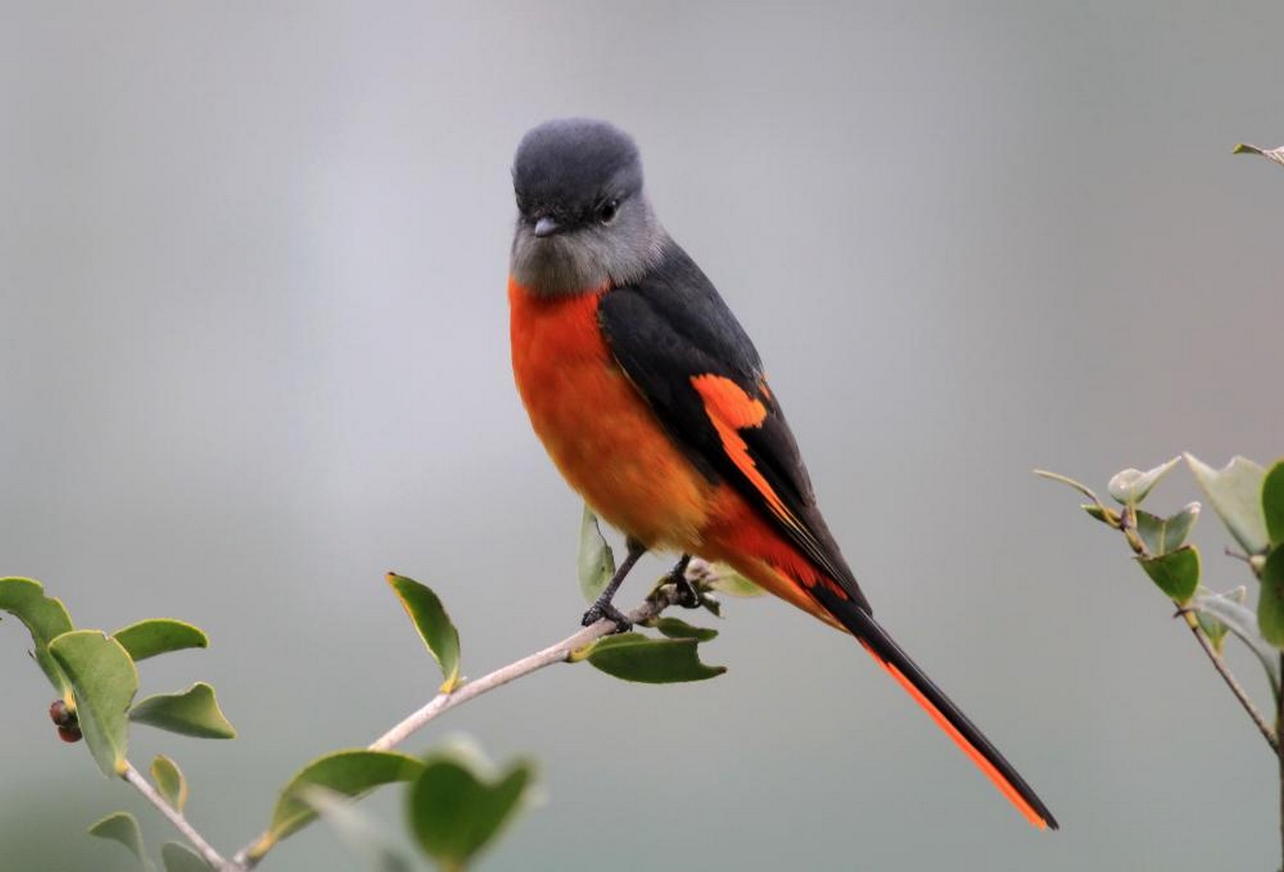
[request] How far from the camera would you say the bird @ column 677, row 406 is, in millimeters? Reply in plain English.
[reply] Along the camera's viewing axis, the bird @ column 677, row 406 is 422 mm out.
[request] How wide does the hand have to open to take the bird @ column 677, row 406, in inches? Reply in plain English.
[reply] The physical width of the bird @ column 677, row 406 comes out to 1.7 in.
